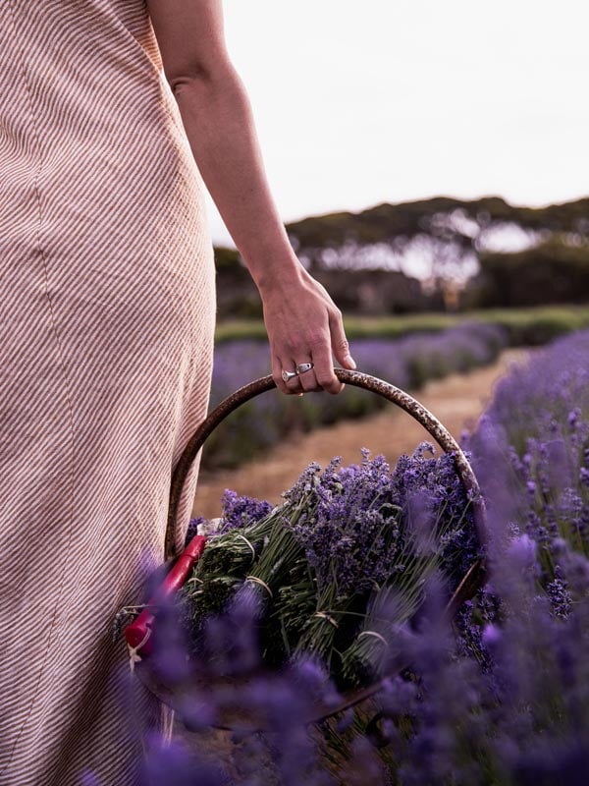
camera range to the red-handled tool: 1.18 m
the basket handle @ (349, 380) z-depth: 1.20 m
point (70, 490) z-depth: 1.19 m
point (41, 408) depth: 1.18 m
